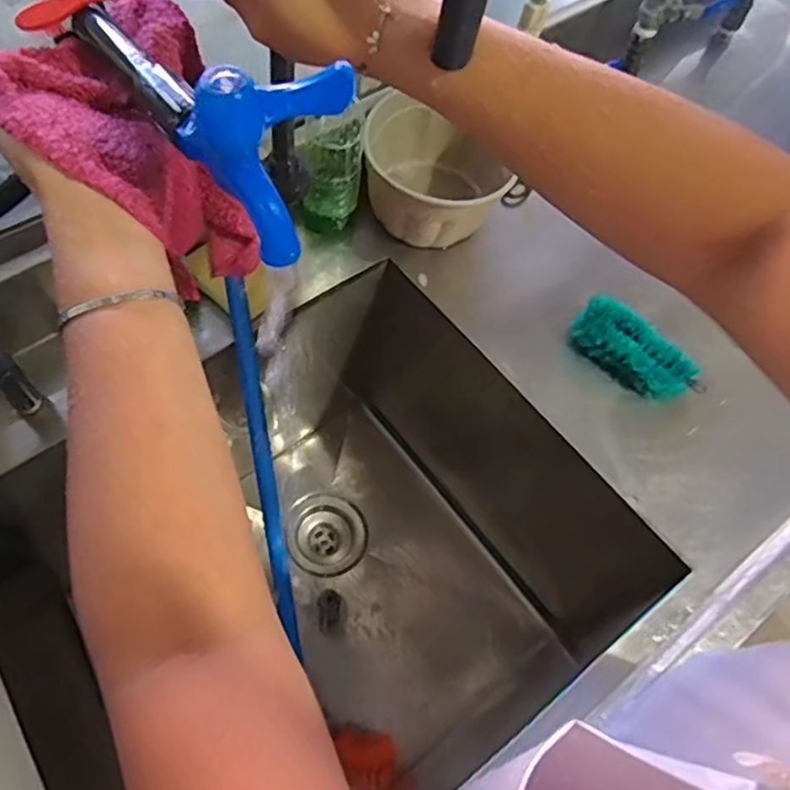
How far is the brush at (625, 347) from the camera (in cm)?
65.2
